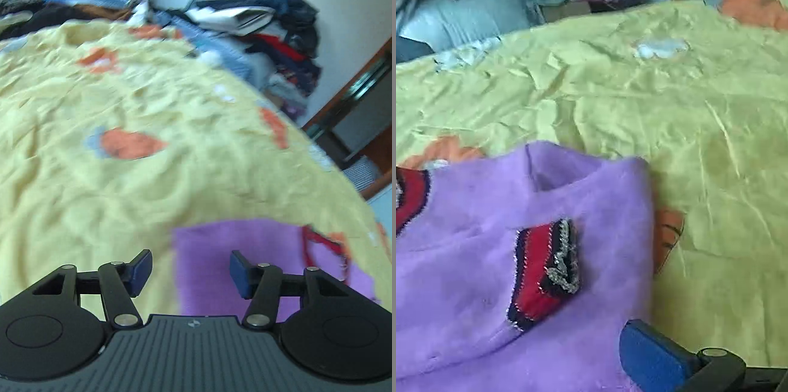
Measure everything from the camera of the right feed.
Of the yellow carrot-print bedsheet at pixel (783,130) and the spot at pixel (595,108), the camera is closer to the yellow carrot-print bedsheet at pixel (783,130).
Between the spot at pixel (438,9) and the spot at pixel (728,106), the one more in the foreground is the spot at pixel (728,106).
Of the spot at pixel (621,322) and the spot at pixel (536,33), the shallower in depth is the spot at pixel (621,322).
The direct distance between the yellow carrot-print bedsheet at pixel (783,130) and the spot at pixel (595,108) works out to 163 millimeters.
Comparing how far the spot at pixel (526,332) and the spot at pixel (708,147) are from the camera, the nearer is the spot at pixel (526,332).
